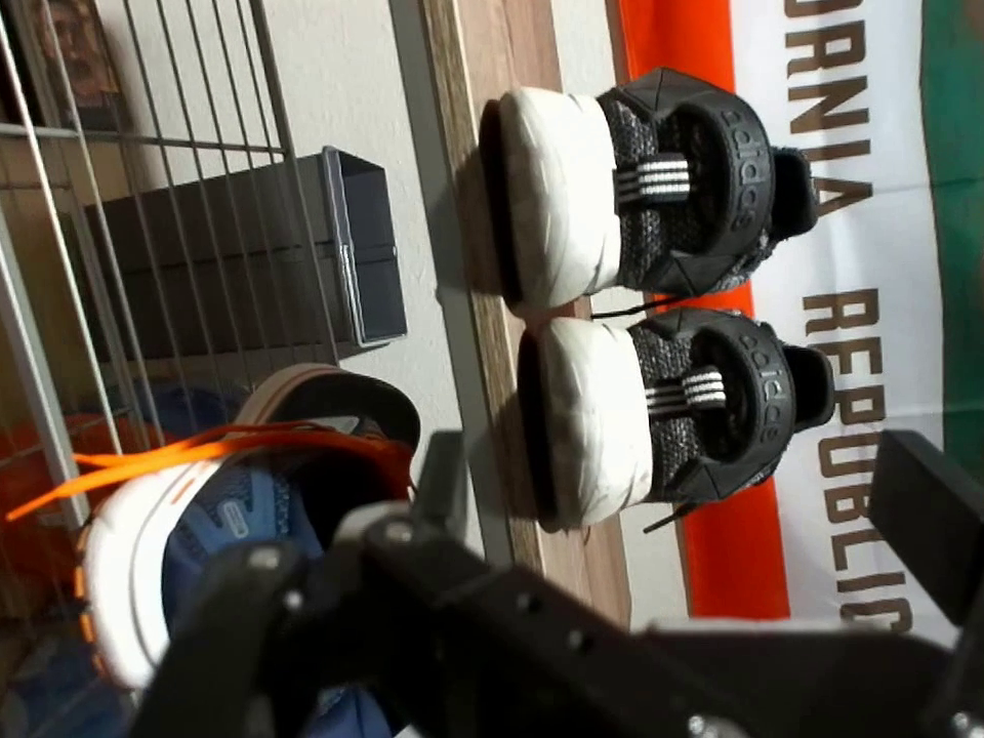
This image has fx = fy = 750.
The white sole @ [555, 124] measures 3.6 cm across.
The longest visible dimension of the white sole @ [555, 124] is 7.4 cm.
